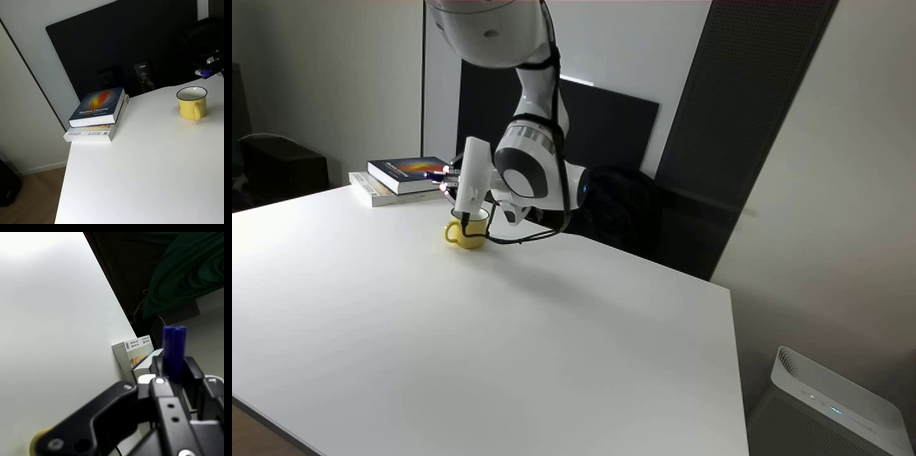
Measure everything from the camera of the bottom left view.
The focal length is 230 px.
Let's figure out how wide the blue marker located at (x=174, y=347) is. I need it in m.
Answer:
0.014 m
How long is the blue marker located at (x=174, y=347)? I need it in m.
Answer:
0.038 m
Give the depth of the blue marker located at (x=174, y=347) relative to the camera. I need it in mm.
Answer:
150 mm
